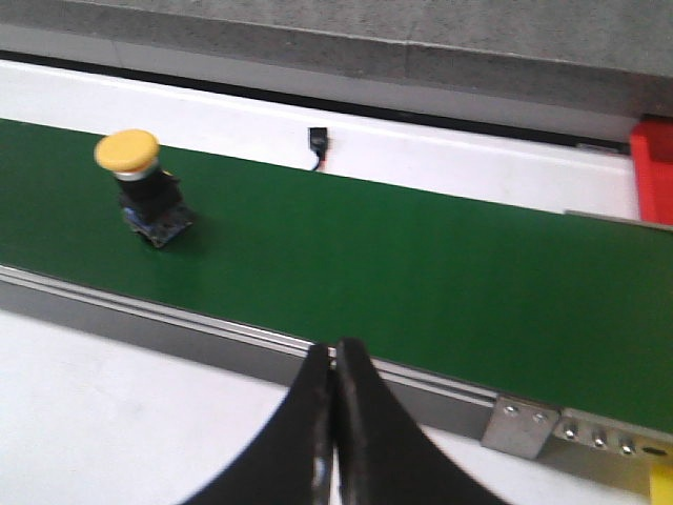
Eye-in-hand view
What's the distance to pixel (547, 369) from the camera position?
293mm.
Depth of pixel (116, 431) from the viewer?
355mm.
Is pixel (176, 164) more in the foreground than pixel (224, 477)?
No.
